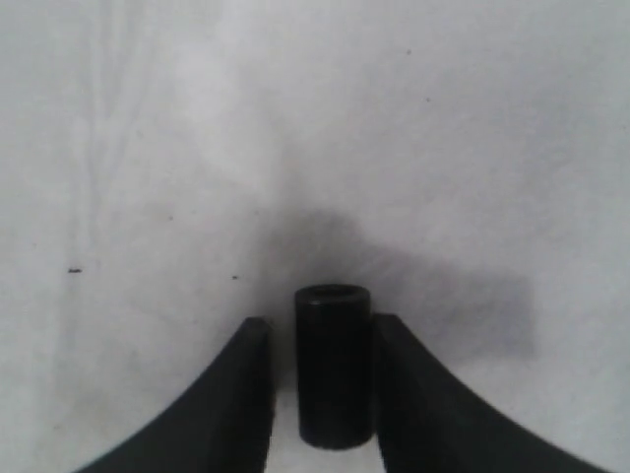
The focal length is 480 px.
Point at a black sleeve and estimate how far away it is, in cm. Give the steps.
Position in the image: (334, 378)
Endpoints: (333, 284), (336, 449)
Apparent size = √((336 − 333)² + (449 − 284)²) = 165 px
Physical size ≈ 3.7 cm
Depth = focal length × physical size ÷ apparent size = 480 × 3.7 ÷ 165 = 10.8 cm
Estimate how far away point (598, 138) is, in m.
0.128
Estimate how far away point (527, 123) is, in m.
0.126
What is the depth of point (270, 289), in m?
0.124
